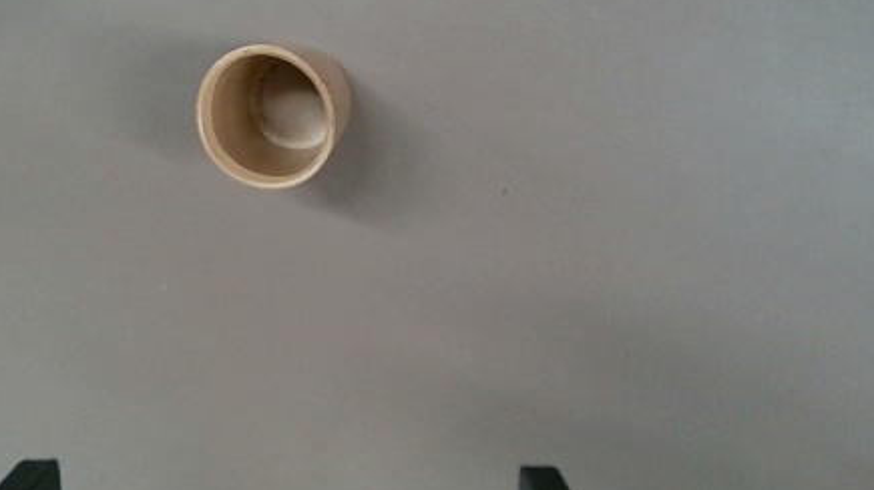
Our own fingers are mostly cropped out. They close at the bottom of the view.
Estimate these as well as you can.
Q: For the hand to aim right at the tan-brown cup seen at <274, 105>, up or down according to its camera?
A: up
Q: For alignment with the tan-brown cup seen at <274, 105>, is a rightward move of the end effector required? (yes/no)
A: No.
Q: How far is the tan-brown cup seen at <274, 105> beyond where the jaws currently end, along the gripper axis (cm)? Digits only.
A: 39.5
